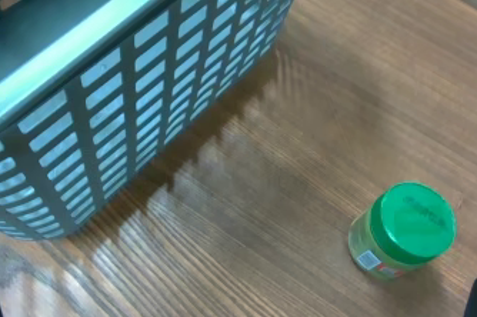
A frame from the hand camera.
**To move the jar toward the frame edge it is already nearest, should the wrist yaw right or left?**
left

**Pushing the jar from its left side in the image, would it travel toward the edge or the middle of the photo?**
the edge

